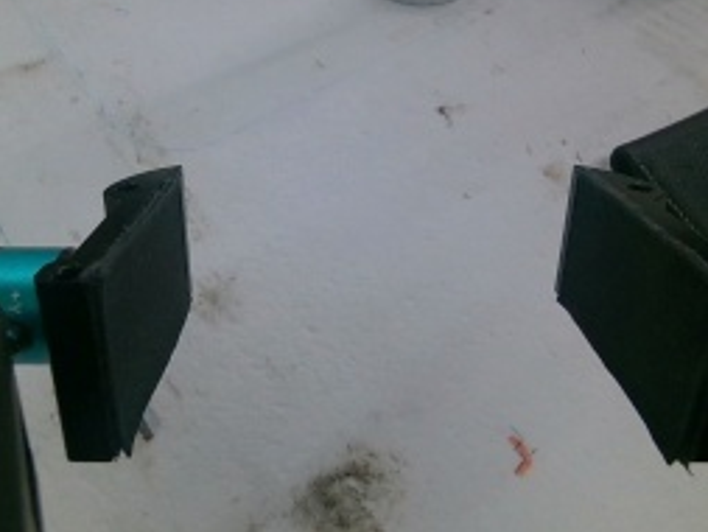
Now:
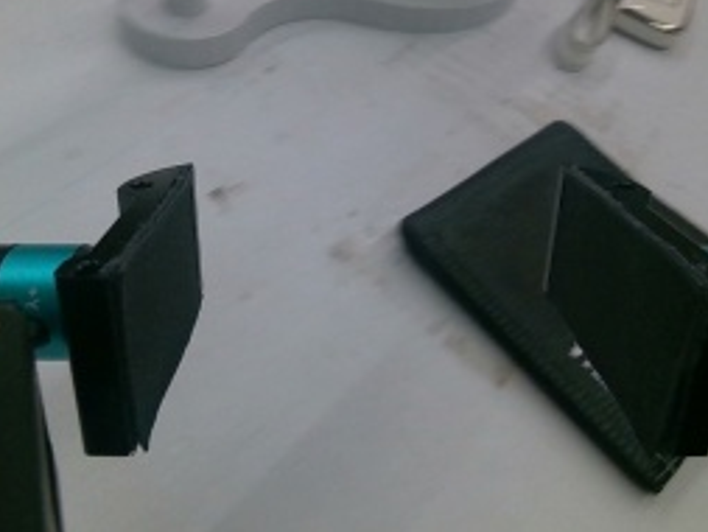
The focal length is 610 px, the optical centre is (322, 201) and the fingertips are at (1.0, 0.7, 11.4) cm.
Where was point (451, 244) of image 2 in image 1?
[663, 174]
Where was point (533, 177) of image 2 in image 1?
out of view
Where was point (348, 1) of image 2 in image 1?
out of view
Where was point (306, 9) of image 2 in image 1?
out of view
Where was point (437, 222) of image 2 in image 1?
[651, 153]
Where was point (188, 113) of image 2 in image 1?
[416, 42]
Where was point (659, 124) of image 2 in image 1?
out of view
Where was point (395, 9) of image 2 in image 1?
out of view
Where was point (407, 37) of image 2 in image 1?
out of view
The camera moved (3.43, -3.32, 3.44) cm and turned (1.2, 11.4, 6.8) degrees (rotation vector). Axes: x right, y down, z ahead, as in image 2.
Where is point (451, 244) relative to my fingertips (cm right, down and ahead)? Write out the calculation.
In image 1: (663, 174)
Lens distortion: small
Corrected for the turn = (663, 174) rotated by (-1.2, -11.4, -6.8) degrees = (514, 159)
Parallax in y = 159 - 244 = -85 px
Pixels from centre = 159 - 201 = -42 px
Depth = (focal length * move down - pixels from centre * move ahead) / parallax = (610 * (-3.32) - (-42) * 3.44) / (-85) = (-2025.2 - (-144.48)) / (-85) = -1880.72 / (-85) = 22.1 cm
Right of the camera = (x - centre x) * depth / focal length = (451 - 322) * 22.1 / 610 = 4.7 cm
Down from the camera = (y - centre y) * depth / focal length = (244 - 201) * 22.1 / 610 = 1.6 cm
From the fingertips = (right, down, depth) - fingertips = (4.7, 1.6, 22.1) - (1.0, 0.7, 11.4) = (3.7, 0.9, 10.7) cm
Would closing now pinch that exact spot? no
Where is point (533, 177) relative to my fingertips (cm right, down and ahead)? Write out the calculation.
In image 1: out of view, so can't triangulate
Depth ≈ 24.7 cm
Right of the camera = (x - centre x) * depth / focal length = (533 - 322) * 24.7 / 610 = 8.5 cm
Down from the camera = (y - centre y) * depth / focal length = (177 - 201) * 24.7 / 610 = -1.0 cm
From the fingertips = (right, down, depth) - fingertips = (8.5, -1.0, 24.7) - (1.0, 0.7, 11.4) = (7.5, -1.7, 13.3) cm
Would closing now pinch that exact spot? no
